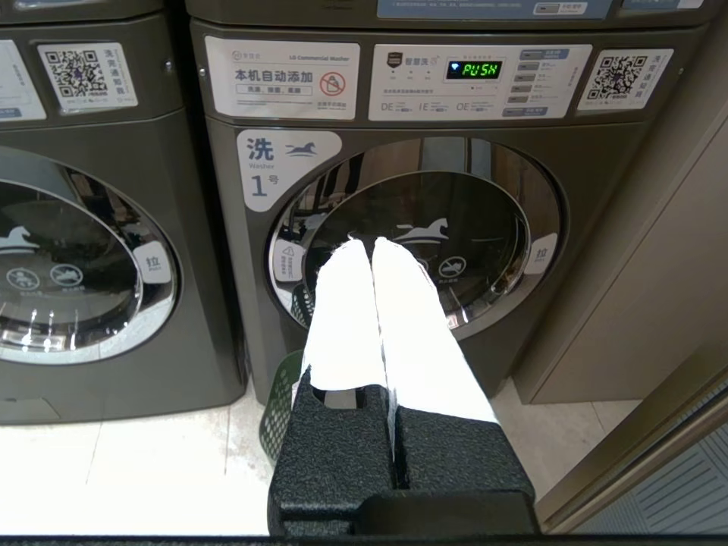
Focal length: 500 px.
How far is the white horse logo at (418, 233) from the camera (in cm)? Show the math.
True size ≈ 8.6 cm
Edges: (395, 237), (441, 230)
Size in pixels = √((441 - 395)² + (237 - 230)²) = 47 px
Distance = focal length × true size / size in pixels = 500 × 8.6 / 47 = 91.5 cm
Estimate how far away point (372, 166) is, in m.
0.748
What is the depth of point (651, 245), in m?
0.904
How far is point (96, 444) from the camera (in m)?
1.257
